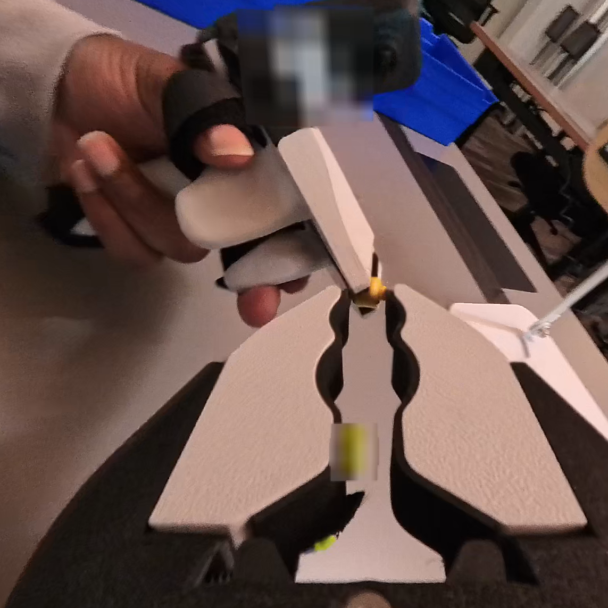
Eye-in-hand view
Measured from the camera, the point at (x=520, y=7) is 4.521 metres away.
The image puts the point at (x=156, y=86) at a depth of 0.180 metres.
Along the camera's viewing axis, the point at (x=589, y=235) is 1.761 metres out.
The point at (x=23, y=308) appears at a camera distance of 0.224 metres.
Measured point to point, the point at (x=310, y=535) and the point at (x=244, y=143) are 0.126 metres apart.
